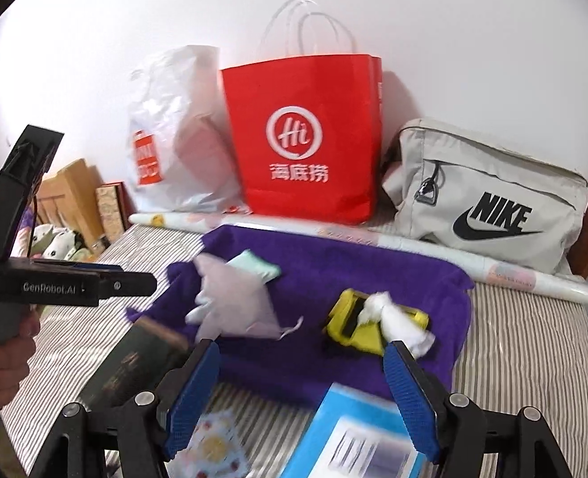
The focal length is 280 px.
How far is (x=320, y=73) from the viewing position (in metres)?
0.324

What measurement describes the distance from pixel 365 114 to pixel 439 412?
359 millimetres

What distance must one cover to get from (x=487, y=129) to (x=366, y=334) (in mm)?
409

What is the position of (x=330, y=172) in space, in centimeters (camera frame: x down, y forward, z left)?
(-10.1, 40.7, -5.4)

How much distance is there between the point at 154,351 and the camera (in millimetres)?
217

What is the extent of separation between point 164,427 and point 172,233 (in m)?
0.489

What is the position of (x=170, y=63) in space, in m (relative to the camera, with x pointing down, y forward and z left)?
(-0.304, 0.363, 0.208)

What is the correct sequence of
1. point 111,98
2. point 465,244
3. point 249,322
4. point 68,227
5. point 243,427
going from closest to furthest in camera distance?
point 243,427, point 249,322, point 465,244, point 111,98, point 68,227

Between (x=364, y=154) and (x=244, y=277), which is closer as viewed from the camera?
(x=244, y=277)

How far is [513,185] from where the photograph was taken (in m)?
0.284

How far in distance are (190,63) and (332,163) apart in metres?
0.296

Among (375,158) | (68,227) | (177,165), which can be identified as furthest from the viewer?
(68,227)

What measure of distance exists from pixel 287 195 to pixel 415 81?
0.300 meters

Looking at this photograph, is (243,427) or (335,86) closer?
(243,427)

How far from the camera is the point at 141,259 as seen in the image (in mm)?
446

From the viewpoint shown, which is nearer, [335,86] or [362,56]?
[362,56]

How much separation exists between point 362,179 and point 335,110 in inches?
4.34

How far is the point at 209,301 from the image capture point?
28.7 cm

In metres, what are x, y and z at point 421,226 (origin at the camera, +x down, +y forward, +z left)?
(-0.021, 0.360, -0.179)

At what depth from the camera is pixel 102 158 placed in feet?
2.444

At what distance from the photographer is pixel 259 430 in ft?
0.680

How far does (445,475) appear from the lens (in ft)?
0.125

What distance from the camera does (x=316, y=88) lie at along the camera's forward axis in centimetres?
33.8
